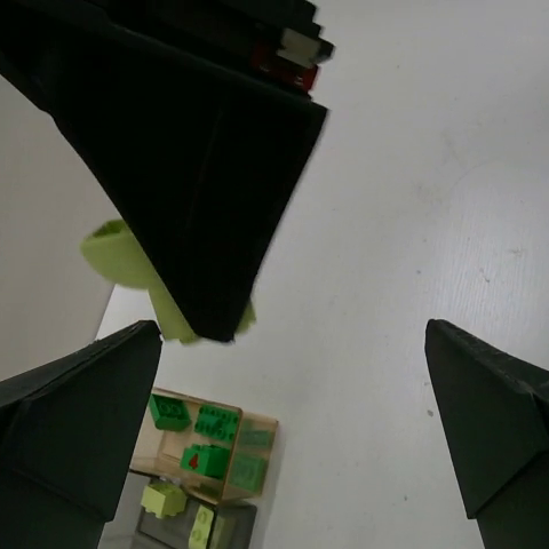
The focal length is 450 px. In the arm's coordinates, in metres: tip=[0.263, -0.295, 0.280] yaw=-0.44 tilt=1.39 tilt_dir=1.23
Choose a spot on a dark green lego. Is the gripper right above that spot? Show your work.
Dark green lego: pixel (169, 412)
Spot straight below the gripper: (471, 431)
Error right in the image ≈ -0.300 m
Error up in the image ≈ 0.040 m
Image right, in the arm's axes = (cos(yaw), sin(yaw)) = (cos(-0.44), sin(-0.44)) = (0.905, -0.426)
Image up, in the arm's axes = (-sin(yaw), cos(yaw)) = (0.426, 0.905)
Move = error right × image right + error up × image up = -0.300 × (0.905, -0.426) + 0.040 × (0.426, 0.905) = (-0.254, 0.164) m
Target = tip + move = (0.263, -0.295) + (-0.254, 0.164) = (0.009, -0.131) m
Length of the move = √((-0.254)² + 0.164²) = 0.302 m
Lined up (within 0.02 m)? 0.302 ≥ 0.02, so no
